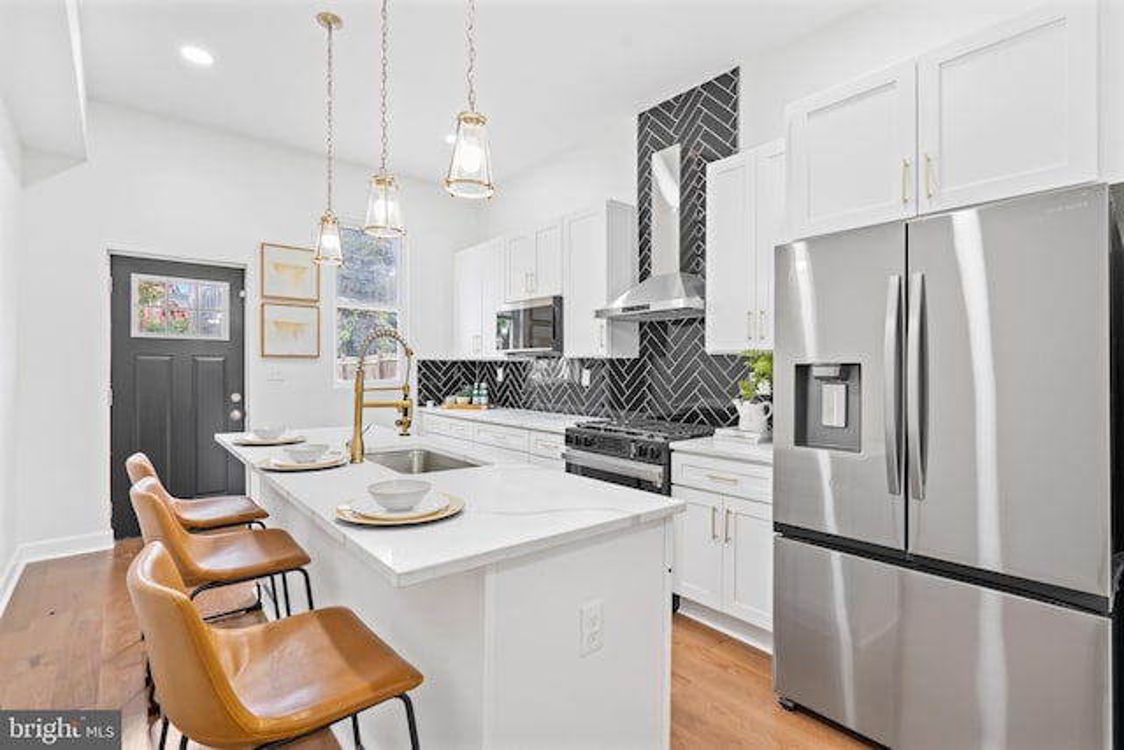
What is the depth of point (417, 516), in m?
1.399
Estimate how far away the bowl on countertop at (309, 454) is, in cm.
224.2
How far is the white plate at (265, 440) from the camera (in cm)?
280.5
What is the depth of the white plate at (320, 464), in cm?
217.9
